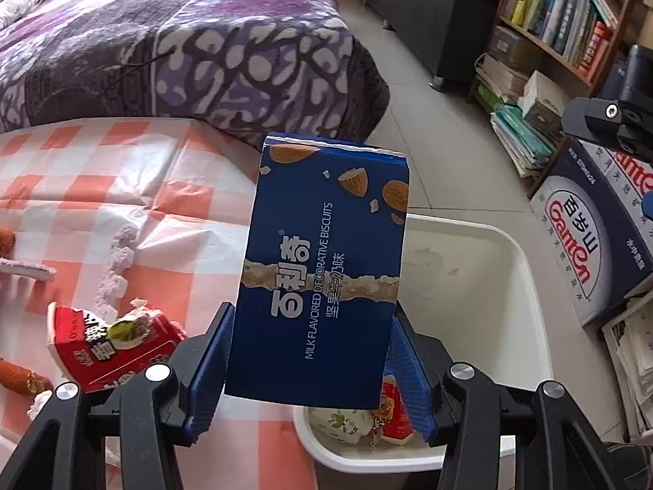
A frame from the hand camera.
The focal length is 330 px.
Could you tell me whether the blue biscuit box would fit into a gap 7 centimetres wide?
Yes.
From where this photo was taken, how far away is the blue biscuit box, in cm? Round it.
11 centimetres.
